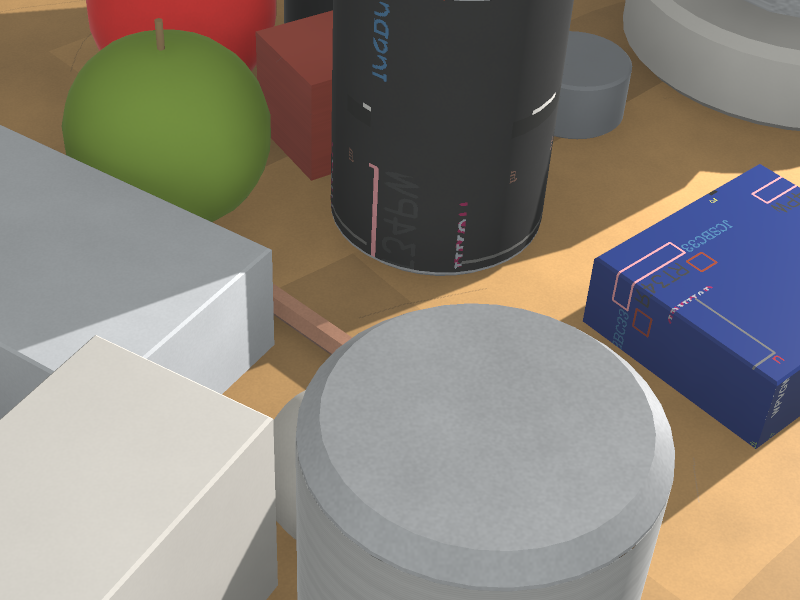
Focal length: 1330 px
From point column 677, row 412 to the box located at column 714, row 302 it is 3.5 cm.
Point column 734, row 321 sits 39.1 cm from the camera.
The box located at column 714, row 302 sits 39.7 cm from the camera.
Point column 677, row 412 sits 40.1 cm from the camera.
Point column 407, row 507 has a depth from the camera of 21.3 cm.
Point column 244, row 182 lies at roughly 43.3 cm from the camera.
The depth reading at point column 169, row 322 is 36.2 cm.
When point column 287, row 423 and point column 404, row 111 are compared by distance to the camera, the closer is point column 287, row 423.
